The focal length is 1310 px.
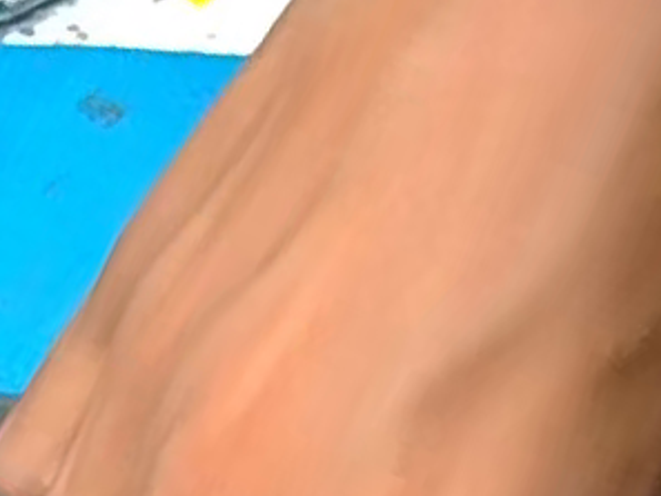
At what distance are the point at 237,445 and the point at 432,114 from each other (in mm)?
38

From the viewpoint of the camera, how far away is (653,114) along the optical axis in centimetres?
12.8

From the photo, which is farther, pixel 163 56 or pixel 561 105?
pixel 163 56

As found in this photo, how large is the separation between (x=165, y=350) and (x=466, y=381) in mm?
36

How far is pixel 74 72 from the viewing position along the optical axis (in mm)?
242

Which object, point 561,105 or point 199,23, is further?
point 199,23

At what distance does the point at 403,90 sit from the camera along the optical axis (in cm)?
13.2

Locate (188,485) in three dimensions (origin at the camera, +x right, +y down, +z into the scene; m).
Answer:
(-0.014, 0.023, 0.131)

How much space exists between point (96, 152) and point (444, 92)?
118mm

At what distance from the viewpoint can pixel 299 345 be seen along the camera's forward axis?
129 millimetres

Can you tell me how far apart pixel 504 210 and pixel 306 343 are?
0.023m

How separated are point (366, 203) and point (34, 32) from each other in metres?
0.135

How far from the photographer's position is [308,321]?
0.130 meters

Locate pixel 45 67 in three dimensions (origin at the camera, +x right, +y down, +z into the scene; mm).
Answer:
(-53, -34, 242)

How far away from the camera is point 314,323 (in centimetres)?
12.9

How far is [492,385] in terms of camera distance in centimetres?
12.2

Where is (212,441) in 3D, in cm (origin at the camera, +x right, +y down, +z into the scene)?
(-1.2, 1.9, 13.1)

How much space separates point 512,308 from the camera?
0.405ft

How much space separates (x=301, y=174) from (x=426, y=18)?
2.1 cm

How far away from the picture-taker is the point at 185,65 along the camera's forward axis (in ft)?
0.801
